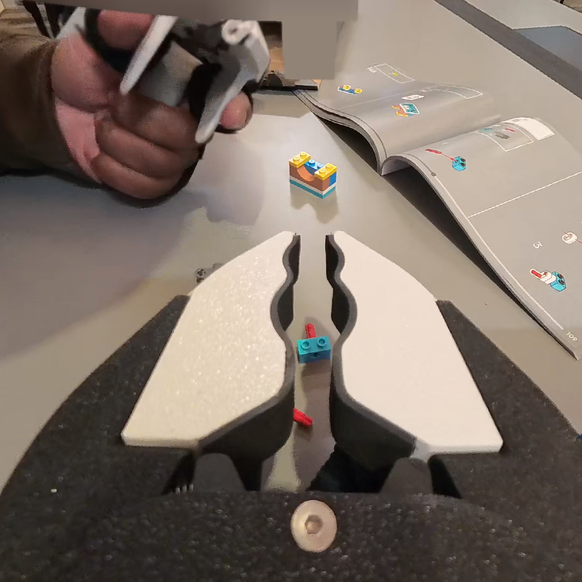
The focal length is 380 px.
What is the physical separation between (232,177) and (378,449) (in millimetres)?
260

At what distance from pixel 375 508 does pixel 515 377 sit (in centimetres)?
4.2

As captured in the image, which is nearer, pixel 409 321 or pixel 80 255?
pixel 409 321

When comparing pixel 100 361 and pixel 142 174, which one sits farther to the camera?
pixel 142 174

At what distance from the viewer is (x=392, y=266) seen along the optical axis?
107 mm

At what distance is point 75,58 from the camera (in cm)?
20.7

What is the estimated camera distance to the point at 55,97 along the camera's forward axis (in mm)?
230

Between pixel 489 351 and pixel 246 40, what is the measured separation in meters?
0.14

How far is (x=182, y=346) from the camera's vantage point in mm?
84

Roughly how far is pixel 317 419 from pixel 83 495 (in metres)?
0.13

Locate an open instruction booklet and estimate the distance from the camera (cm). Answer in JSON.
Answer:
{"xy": [499, 199], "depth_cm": 23.9}

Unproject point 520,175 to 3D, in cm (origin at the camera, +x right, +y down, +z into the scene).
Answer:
(16.0, -8.1, 24.9)

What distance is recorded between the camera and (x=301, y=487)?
0.534ft

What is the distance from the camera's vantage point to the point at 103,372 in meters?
0.08

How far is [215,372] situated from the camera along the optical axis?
7.8 cm

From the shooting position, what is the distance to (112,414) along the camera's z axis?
7.1 cm

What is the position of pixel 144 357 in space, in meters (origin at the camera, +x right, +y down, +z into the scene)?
(-0.030, 0.013, 0.082)

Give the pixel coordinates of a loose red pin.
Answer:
(302, 417)

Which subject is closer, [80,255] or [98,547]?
[98,547]
